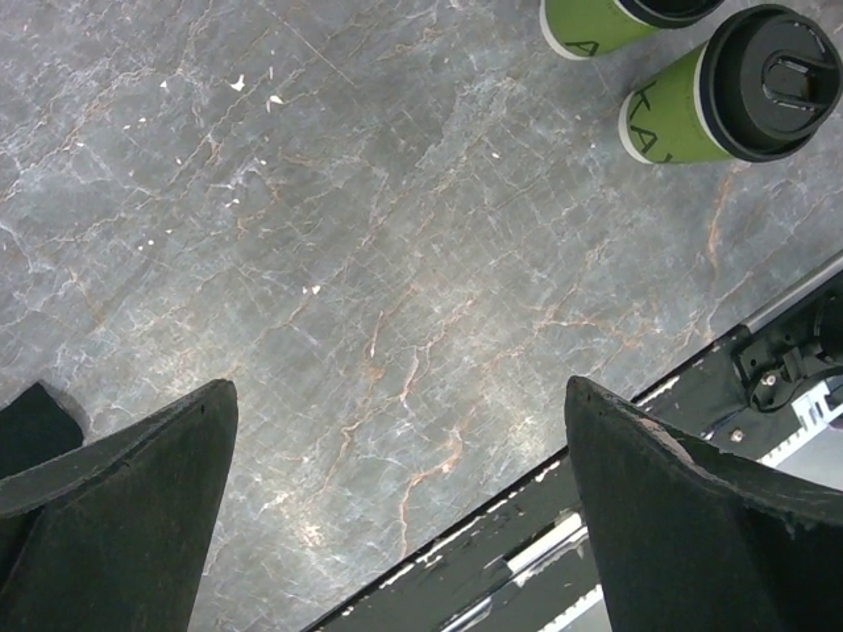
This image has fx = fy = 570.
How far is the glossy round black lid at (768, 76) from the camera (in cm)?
34.6
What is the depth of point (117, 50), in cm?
35.4
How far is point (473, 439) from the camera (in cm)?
43.6
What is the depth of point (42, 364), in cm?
36.2
